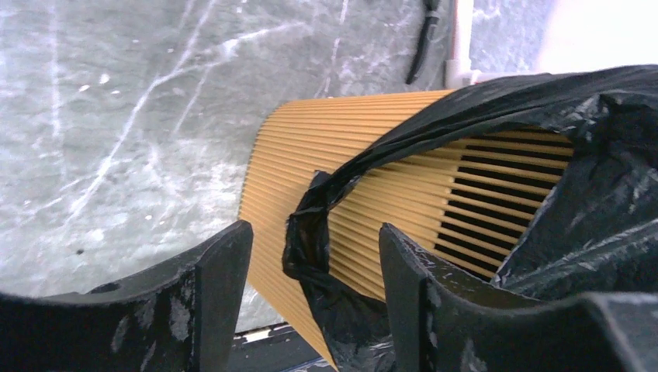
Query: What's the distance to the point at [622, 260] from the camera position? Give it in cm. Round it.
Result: 12 cm
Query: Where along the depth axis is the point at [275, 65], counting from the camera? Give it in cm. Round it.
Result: 30 cm
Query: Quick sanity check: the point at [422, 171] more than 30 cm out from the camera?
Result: no
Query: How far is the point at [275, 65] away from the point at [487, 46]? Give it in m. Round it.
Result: 0.45 m
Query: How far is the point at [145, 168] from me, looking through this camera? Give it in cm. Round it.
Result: 25 cm
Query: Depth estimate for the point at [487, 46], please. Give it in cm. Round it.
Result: 58 cm
